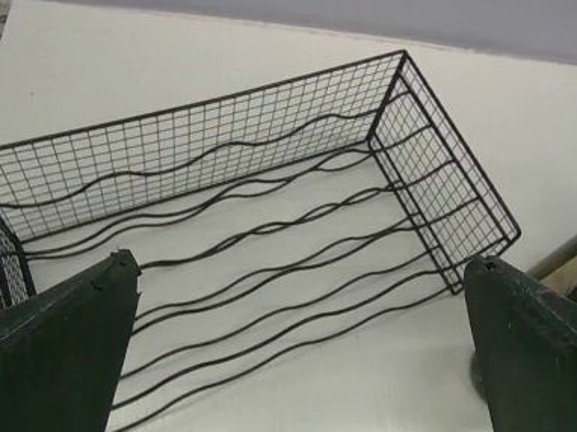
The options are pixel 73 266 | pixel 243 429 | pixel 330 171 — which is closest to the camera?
pixel 243 429

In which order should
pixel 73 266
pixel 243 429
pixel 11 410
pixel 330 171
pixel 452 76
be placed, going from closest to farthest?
pixel 11 410 < pixel 243 429 < pixel 73 266 < pixel 330 171 < pixel 452 76

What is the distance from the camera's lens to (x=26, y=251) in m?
0.549

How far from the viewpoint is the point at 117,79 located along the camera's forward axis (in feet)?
2.137

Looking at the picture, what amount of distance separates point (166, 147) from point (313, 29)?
0.831ft

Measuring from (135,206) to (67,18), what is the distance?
259 mm

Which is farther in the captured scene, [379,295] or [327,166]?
[327,166]

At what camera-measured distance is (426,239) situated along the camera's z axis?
0.615 m

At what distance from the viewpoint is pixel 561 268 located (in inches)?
20.26

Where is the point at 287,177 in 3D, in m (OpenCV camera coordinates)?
(0.000, -0.041, 0.622)

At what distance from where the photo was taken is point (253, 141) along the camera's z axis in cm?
63.8

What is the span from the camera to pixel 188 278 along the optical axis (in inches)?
21.95

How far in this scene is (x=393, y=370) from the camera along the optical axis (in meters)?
0.546

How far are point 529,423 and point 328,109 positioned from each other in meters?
0.594

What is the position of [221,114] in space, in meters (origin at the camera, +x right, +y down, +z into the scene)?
(-0.071, -0.109, 0.635)

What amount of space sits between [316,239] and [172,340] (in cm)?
16.9

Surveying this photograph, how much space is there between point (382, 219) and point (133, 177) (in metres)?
0.257

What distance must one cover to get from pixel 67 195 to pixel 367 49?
0.395 meters

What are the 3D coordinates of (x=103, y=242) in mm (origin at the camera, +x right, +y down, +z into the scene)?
(-170, 24, 559)

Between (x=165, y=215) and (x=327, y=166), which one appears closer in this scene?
(x=165, y=215)

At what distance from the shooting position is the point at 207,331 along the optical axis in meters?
0.537

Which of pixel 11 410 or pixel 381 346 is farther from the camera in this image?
pixel 381 346

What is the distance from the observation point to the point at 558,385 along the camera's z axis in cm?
9.1
